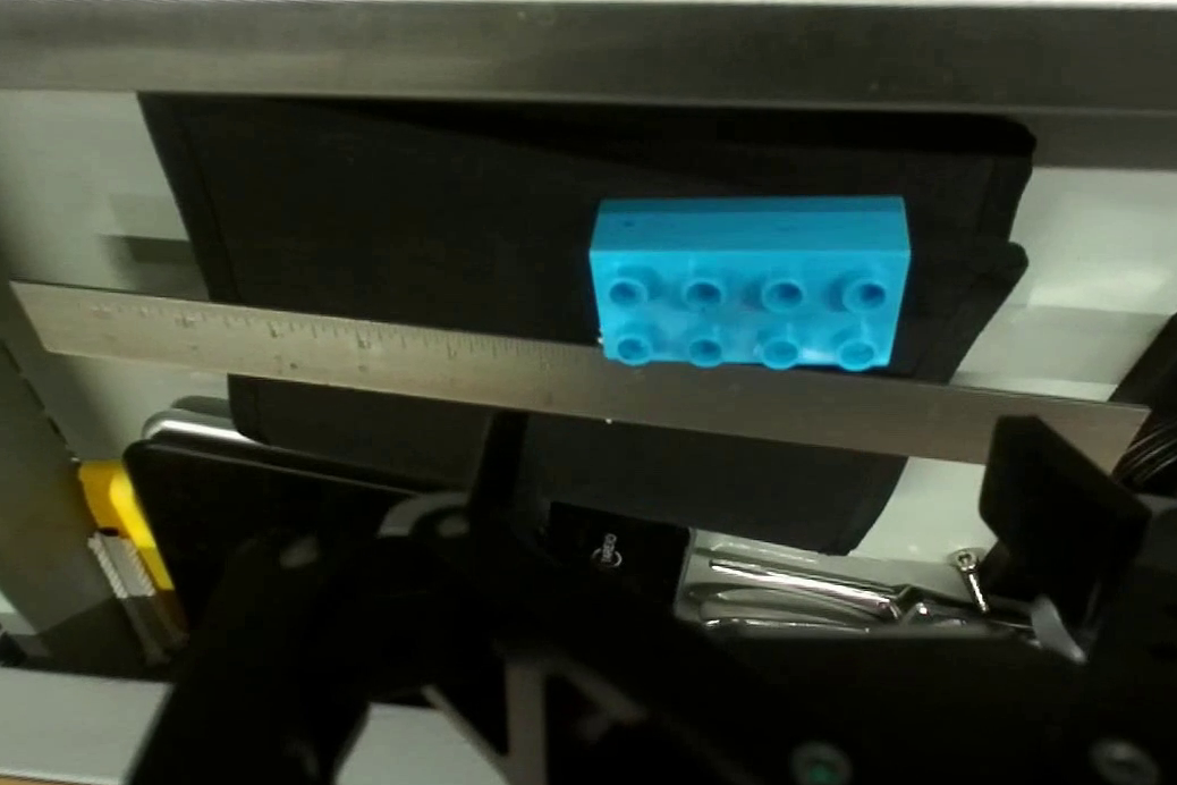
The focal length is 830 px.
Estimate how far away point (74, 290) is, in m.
0.238
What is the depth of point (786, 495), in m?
0.254
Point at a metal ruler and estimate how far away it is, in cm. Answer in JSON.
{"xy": [426, 357], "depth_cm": 23.2}
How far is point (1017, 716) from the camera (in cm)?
8.2
